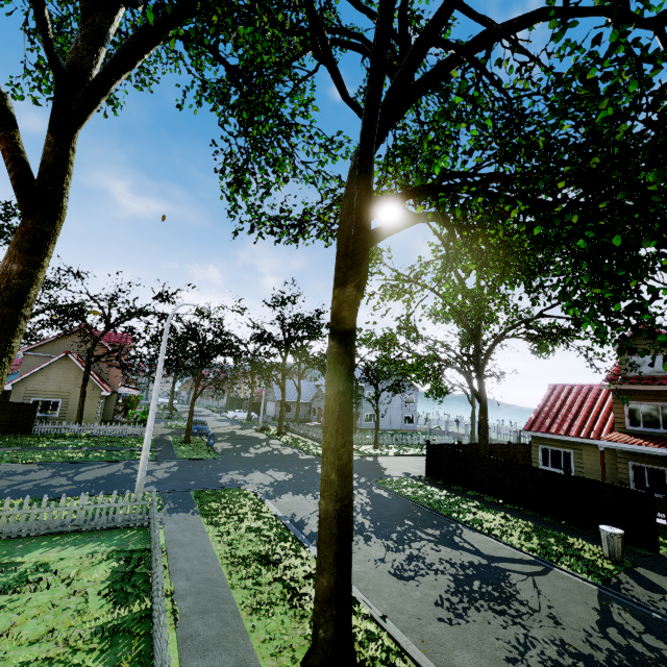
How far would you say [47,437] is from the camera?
2409 centimetres

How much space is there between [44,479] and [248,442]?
16562 millimetres

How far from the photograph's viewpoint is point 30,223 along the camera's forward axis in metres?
9.20

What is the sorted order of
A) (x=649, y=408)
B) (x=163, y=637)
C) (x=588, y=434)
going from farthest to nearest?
(x=588, y=434) → (x=649, y=408) → (x=163, y=637)

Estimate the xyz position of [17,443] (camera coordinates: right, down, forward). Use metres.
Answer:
(-20.52, 7.13, 21.64)

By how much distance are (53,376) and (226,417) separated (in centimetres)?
2865

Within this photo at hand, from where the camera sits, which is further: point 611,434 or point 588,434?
point 588,434

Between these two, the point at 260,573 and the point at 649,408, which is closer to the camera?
the point at 260,573

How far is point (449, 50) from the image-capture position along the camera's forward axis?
802 centimetres

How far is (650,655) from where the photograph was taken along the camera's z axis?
704cm

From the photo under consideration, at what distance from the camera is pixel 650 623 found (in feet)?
26.7

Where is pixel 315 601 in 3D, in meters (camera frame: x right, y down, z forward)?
(-0.34, 5.05, 6.27)

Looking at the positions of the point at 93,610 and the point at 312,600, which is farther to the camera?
the point at 312,600

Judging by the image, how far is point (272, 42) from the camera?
289 inches

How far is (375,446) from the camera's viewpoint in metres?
31.3

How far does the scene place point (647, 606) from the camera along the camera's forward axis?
8820 millimetres

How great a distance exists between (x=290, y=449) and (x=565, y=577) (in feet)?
70.5

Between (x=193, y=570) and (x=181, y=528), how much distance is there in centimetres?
293

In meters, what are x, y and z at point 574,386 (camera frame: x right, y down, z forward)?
(16.56, 3.61, 22.89)

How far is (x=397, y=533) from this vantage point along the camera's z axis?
12.4m

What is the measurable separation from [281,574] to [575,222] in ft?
33.9

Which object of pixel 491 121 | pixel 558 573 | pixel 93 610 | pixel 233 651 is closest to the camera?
pixel 491 121

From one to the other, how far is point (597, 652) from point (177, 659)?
8375 millimetres
